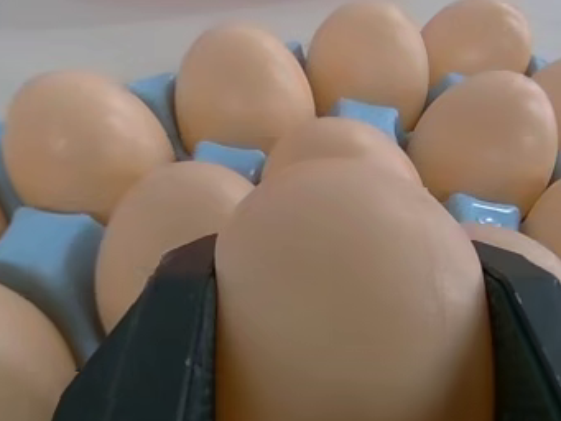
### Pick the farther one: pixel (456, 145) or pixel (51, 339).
pixel (456, 145)

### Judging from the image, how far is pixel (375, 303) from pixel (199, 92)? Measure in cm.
10.9

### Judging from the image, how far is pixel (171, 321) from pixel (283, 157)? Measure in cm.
10.1

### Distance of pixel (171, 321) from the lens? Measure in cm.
7.1

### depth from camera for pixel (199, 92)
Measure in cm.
16.9

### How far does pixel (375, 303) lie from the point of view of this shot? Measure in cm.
7.4

